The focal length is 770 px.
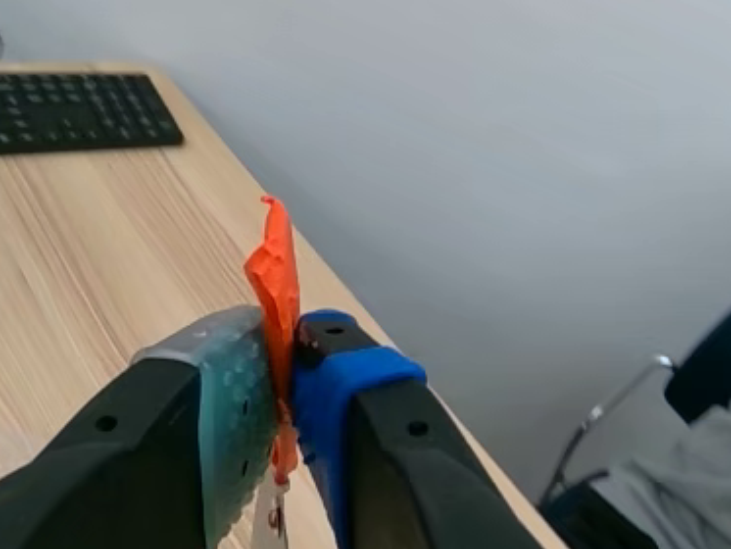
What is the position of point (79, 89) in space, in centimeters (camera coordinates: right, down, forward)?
(-28.3, -18.3, 76.5)

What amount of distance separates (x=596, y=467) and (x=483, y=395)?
0.622ft

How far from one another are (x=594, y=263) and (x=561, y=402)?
24.1cm

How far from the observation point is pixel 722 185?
0.87 metres

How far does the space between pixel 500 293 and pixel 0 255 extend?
2.006 feet

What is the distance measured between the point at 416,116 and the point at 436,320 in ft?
0.95

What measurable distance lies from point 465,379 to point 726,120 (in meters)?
0.48

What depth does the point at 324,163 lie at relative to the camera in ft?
3.00

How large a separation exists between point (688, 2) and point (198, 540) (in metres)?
0.80

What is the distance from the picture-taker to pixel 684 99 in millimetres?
815

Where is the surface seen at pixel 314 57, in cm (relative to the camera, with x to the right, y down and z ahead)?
(-5.5, -23.3, 84.4)

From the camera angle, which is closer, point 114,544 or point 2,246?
point 114,544

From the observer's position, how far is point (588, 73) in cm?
81.4

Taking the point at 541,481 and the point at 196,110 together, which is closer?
the point at 196,110

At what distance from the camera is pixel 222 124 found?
35.54 inches

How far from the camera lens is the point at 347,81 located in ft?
2.80

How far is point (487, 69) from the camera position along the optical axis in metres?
0.83

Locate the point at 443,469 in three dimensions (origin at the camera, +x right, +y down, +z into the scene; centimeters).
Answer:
(0.8, 2.1, 8.0)

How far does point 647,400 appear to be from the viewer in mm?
994

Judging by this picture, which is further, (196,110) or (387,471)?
(196,110)

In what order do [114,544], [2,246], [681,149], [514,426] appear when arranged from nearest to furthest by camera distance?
[114,544]
[2,246]
[681,149]
[514,426]

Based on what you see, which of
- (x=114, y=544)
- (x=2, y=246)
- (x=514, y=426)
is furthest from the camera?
(x=514, y=426)

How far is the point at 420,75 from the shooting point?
841 mm
